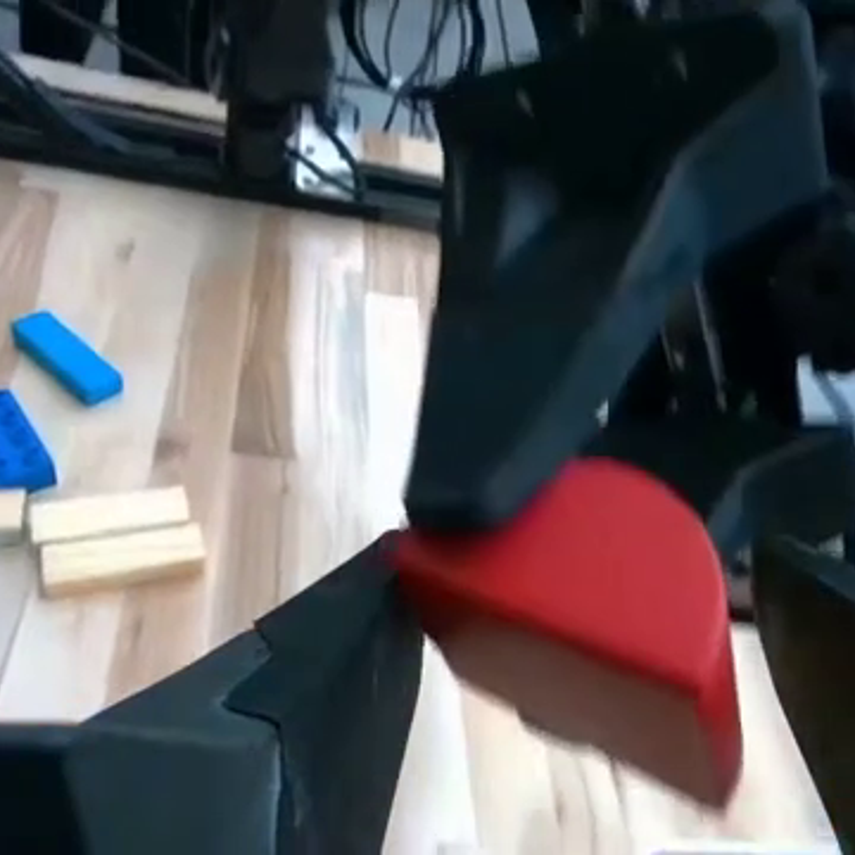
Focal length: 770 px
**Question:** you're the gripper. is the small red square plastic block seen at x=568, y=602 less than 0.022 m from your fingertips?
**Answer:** no

